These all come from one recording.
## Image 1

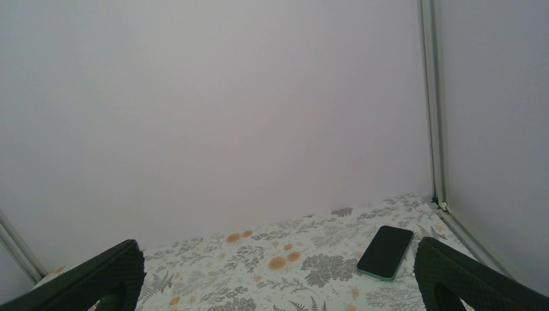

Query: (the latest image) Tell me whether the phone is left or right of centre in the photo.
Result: Right
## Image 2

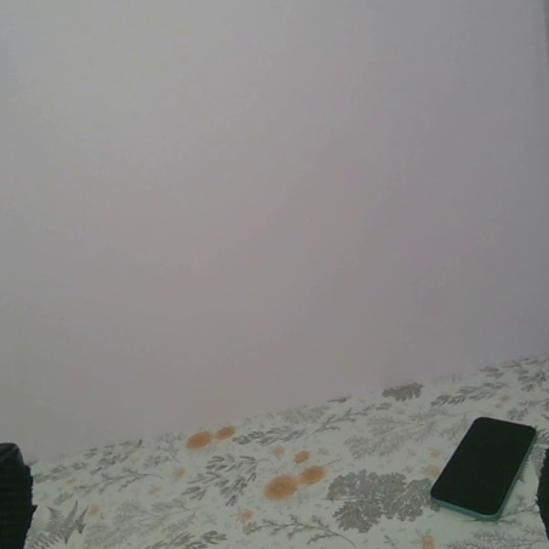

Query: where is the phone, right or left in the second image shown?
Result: Right
